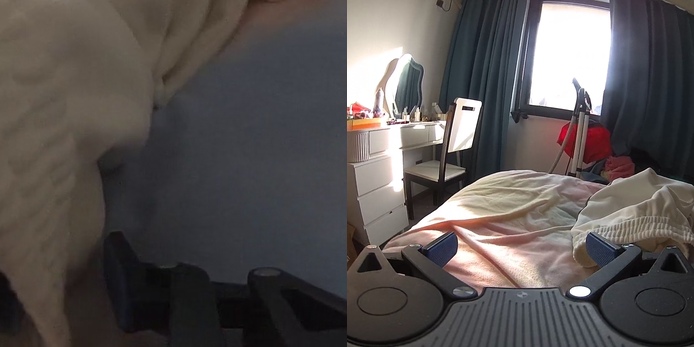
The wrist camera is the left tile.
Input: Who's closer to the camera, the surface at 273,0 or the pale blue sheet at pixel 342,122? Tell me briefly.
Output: The pale blue sheet at pixel 342,122 is nearer.
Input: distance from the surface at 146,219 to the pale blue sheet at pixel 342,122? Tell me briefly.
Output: Roughly 82 millimeters.
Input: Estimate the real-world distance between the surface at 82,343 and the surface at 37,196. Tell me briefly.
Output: approx 64 millimeters
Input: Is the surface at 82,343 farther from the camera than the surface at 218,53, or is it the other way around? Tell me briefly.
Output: The surface at 218,53 is farther.
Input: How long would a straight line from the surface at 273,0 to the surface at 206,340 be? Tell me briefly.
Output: ~220 millimeters
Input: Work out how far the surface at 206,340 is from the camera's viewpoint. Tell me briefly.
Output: Looks like 72 millimeters.
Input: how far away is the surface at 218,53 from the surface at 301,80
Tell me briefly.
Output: ~53 millimeters
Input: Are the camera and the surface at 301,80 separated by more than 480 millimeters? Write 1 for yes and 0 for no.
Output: 0
